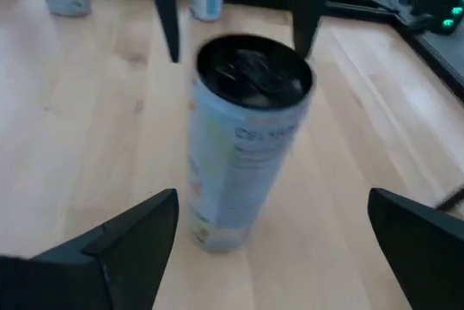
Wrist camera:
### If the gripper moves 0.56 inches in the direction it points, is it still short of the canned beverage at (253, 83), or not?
Yes

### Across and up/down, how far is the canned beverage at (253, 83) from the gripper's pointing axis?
Left 0.3 inches / up 1.6 inches

